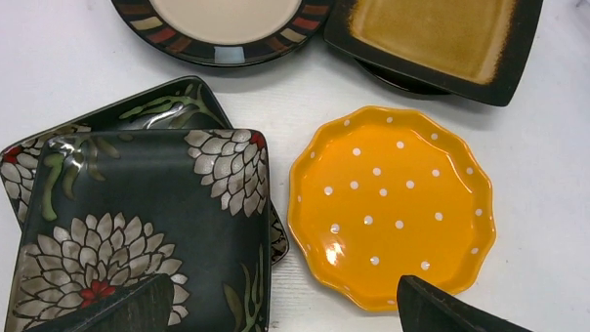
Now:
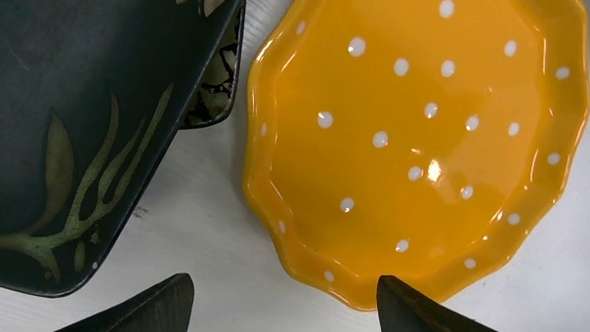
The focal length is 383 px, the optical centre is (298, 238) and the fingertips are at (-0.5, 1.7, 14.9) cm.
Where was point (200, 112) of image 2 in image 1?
[277, 253]
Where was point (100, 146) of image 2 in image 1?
[245, 284]
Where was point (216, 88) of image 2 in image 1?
[278, 240]
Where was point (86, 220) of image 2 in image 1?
[253, 315]
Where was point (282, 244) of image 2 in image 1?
[352, 297]
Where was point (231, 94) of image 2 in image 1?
[285, 238]
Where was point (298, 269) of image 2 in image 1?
[368, 305]
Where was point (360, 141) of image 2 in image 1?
[359, 226]
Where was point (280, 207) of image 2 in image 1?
[340, 279]
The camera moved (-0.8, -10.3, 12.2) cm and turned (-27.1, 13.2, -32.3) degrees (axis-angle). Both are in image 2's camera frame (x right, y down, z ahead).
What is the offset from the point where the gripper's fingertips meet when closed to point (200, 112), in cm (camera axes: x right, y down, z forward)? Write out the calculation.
Same point in image 1: (277, 253)
Lens distortion: small
Without the rotation = (277, 253) rotated by (27.1, -13.2, 32.3) degrees = (232, 23)
Parallax in y = 23 - 112 = -89 px
Pixels from centre = 23 - 238 = -215 px
Depth = (focal length * move down - pixels from centre * move ahead) / parallax = (383 * (-10.3) - (-215) * 12.2) / (-89) = (-3944.9 - (-2623)) / (-89) = -1321.9 / (-89) = 14.9 cm
Right of the camera = (x - centre x) * depth / focal length = (200 - 298) * 14.9 / 383 = -3.8 cm
Down from the camera = (y - centre y) * depth / focal length = (112 - 238) * 14.9 / 383 = -4.9 cm
From the fingertips = (right, down, depth) - fingertips = (-3.8, -4.9, 14.9) - (-0.5, 1.7, 14.9) = (-3.3, -6.6, 0.0) cm
Would closing now pinch that exact spot? no
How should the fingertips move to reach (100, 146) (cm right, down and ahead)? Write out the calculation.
Same point in image 1: (245, 284)
Lens distortion: small
Without the rotation = (245, 284) rotated by (27.1, -13.2, 32.3) degrees = (182, 33)
Parallax in y = 33 - 146 = -113 px
Pixels from centre = 33 - 238 = -205 px
Depth = (focal length * move down - pixels from centre * move ahead) / parallax = (383 * (-10.3) - (-205) * 12.2) / (-113) = (-3944.9 - (-2501)) / (-113) = -1443.9 / (-113) = 12.8 cm
Right of the camera = (x - centre x) * depth / focal length = (100 - 298) * 12.8 / 383 = -6.6 cm
Down from the camera = (y - centre y) * depth / focal length = (146 - 238) * 12.8 / 383 = -3.1 cm
From the fingertips = (right, down, depth) - fingertips = (-6.6, -3.1, 12.8) - (-0.5, 1.7, 14.9) = (-6.1, -4.8, -2.1) cm
Would closing now pinch that exact spot? no
